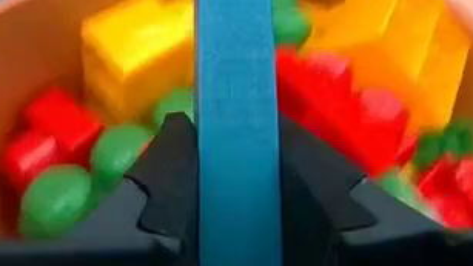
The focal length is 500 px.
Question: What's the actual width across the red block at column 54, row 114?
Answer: 1.8 cm

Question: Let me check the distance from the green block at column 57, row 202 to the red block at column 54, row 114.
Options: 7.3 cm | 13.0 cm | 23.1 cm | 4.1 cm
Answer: 4.1 cm

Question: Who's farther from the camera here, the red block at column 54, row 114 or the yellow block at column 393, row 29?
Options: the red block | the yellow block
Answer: the yellow block

